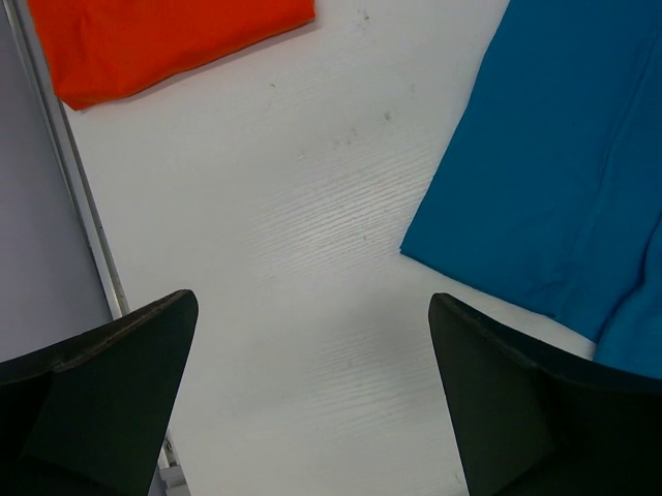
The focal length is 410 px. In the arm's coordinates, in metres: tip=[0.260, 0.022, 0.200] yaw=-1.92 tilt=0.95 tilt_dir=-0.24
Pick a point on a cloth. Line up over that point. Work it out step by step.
Cloth: pixel (109, 49)
Going straight down, the gripper lands at: (355, 288)
Offset right in the image ≈ -0.212 m
Offset up in the image ≈ 0.206 m
Image right, in the arm's axes = (cos(yaw), sin(yaw)) = (cos(-1.92), sin(-1.92)) = (-0.342, -0.940)
Image up, in the arm's axes = (-sin(yaw), cos(yaw)) = (0.940, -0.342)
Move = offset right · image right + offset up · image up = -0.212 · (-0.342, -0.940) + 0.206 · (0.940, -0.342) = (0.266, 0.129) m
Goal = tip + move = (0.260, 0.022) + (0.266, 0.129) = (0.526, 0.151) m
Distance to move = √(0.266² + 0.129²) = 0.296 m
Lined up already (within 0.02 m)? 0.296 ≥ 0.02, so no
